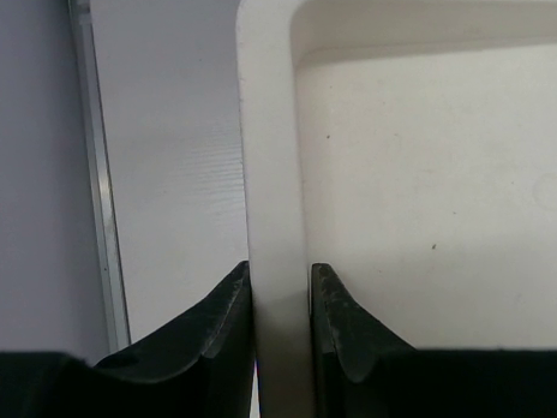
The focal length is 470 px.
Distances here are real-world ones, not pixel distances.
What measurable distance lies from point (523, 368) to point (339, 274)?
0.123 metres

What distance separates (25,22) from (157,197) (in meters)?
0.180

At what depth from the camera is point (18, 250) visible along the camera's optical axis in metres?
0.350

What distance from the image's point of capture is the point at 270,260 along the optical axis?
12.0 centimetres

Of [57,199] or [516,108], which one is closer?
[516,108]

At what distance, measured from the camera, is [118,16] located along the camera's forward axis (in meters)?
0.416

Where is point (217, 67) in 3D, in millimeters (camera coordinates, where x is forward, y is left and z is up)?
(409, 52, 121)

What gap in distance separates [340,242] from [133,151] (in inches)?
11.79

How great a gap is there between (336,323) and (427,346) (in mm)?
73

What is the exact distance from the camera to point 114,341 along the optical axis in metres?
0.416

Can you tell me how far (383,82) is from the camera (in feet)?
0.517

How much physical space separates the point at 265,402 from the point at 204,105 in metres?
0.328

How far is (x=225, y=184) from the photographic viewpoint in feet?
1.326

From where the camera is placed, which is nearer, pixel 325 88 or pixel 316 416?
pixel 316 416

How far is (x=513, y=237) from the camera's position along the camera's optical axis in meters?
0.159

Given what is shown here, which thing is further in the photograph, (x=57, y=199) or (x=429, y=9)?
(x=57, y=199)

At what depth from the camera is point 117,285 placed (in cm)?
41.1

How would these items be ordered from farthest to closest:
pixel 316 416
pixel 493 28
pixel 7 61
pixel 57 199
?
pixel 57 199 > pixel 7 61 > pixel 493 28 > pixel 316 416

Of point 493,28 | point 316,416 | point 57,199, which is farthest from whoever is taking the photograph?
point 57,199

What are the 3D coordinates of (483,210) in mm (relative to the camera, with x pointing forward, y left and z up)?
(159, -71, -1)

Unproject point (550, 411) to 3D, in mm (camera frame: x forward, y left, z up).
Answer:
(30, -18, -13)

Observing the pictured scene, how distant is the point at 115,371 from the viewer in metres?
0.066

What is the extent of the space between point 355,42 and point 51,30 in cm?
37.2
